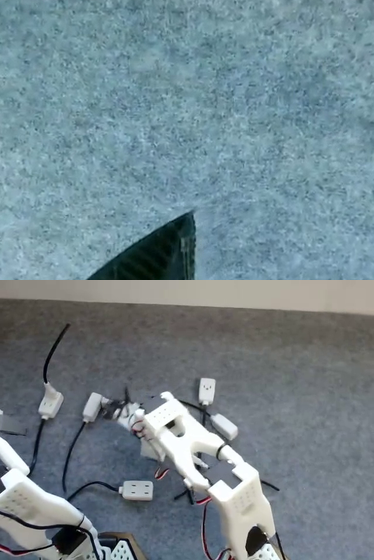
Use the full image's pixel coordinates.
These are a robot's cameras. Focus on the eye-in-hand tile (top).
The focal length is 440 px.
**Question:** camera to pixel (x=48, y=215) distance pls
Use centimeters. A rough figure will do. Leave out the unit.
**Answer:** 20

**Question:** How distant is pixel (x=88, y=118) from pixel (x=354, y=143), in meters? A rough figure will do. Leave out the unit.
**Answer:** 0.11

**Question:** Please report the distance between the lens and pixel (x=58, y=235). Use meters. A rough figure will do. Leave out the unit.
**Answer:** 0.20

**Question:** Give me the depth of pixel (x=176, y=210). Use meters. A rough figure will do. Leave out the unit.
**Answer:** 0.18

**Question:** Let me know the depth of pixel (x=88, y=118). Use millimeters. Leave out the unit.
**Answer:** 189

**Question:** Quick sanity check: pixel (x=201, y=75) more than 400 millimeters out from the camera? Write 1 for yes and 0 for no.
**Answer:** 0

